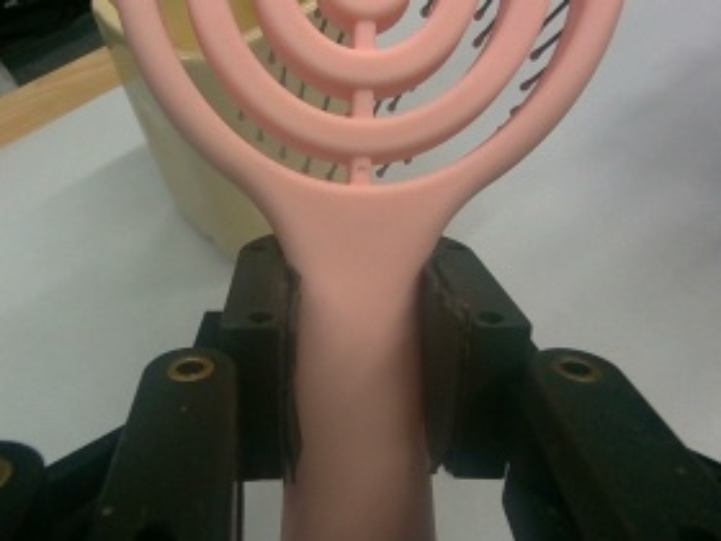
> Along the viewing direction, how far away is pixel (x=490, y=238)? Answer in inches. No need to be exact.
10 in
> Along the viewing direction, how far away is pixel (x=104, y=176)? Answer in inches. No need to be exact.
12 in
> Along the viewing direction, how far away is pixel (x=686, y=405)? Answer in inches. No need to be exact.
8 in
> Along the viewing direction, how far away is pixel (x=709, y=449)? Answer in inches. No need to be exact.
8 in
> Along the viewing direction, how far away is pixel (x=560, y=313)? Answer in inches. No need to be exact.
9 in
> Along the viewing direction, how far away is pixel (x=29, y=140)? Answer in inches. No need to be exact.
13 in
